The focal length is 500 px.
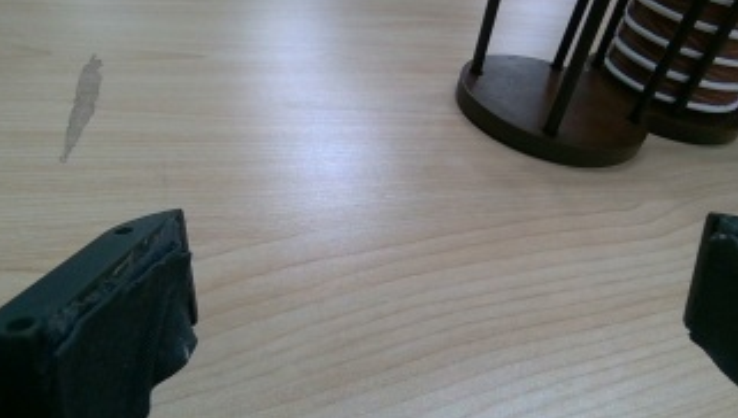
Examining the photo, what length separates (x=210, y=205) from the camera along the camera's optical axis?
0.609ft

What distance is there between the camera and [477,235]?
195mm

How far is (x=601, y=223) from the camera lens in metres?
0.213

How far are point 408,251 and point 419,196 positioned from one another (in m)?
0.034

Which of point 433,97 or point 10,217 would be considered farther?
point 433,97

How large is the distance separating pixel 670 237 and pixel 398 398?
0.151 meters

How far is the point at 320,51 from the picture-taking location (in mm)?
307

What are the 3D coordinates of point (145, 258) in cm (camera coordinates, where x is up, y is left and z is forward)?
(-0.7, 3.3, 7.5)

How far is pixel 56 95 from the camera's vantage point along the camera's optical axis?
0.746ft

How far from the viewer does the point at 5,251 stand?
0.513 feet

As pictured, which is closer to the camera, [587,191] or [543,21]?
[587,191]

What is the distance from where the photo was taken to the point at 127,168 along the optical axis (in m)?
0.195

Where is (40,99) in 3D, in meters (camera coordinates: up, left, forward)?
(0.047, 0.143, 0.222)

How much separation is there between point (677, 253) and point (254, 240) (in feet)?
0.568

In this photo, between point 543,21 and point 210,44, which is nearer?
point 210,44

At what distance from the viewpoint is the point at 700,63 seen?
0.266 m

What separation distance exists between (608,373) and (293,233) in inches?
4.50

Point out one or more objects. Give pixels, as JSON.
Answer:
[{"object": "holder", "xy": [546, 106]}]
